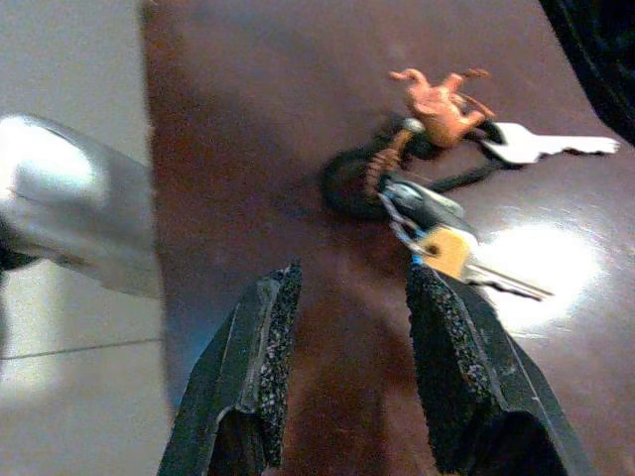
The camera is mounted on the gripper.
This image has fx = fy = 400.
Quick one: the surface at [396, 431] nearer the lens than the surface at [245, 15]?
Answer:
yes
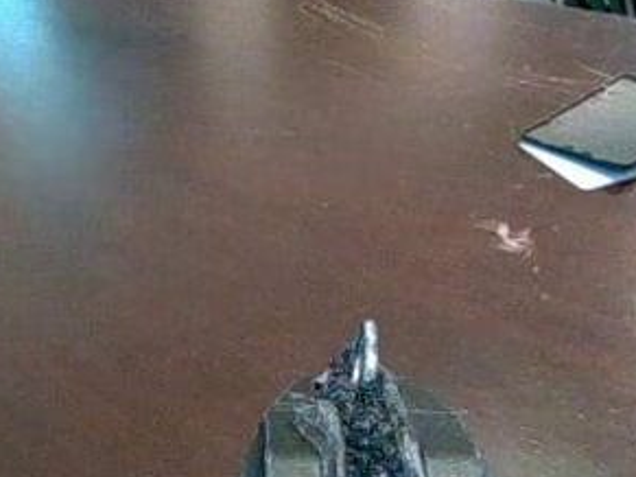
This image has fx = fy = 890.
Quick one: the surface at [352, 49] nearer the lens than the surface at [538, 141]?
Answer:
no
